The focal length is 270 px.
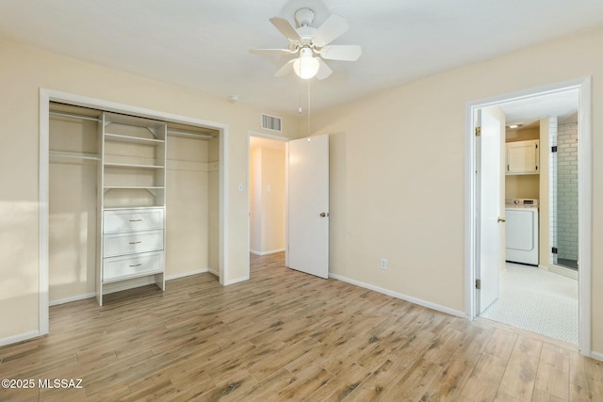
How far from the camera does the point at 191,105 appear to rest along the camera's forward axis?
3396 millimetres

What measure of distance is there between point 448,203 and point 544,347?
55.7 inches

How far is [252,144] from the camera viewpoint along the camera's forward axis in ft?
18.2

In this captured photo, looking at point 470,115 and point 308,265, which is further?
point 308,265

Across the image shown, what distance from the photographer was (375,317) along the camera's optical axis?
276 centimetres

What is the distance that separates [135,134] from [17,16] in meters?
1.72

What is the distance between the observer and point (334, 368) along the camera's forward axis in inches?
76.9

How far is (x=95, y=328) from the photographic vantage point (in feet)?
8.36

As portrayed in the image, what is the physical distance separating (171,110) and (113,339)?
97.5 inches

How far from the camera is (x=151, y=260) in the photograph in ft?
11.2

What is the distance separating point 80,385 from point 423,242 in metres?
3.21

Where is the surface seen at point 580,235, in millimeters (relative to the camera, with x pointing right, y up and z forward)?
(2257, -282, 2156)

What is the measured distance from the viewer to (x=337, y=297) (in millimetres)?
3264

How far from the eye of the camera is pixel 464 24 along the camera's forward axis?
2.03 meters

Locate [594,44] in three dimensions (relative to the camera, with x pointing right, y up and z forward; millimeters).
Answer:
(2268, 1209, 2062)

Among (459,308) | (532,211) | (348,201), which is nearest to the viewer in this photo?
(459,308)

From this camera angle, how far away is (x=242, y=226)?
3.91 meters

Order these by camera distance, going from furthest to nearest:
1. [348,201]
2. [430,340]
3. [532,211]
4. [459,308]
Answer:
[532,211]
[348,201]
[459,308]
[430,340]

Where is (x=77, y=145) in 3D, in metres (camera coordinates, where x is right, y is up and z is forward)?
(-2.70, 0.67, 3.21)

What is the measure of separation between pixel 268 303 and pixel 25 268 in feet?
7.40

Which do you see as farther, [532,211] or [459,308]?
[532,211]

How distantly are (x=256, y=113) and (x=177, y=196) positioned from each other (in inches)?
68.2
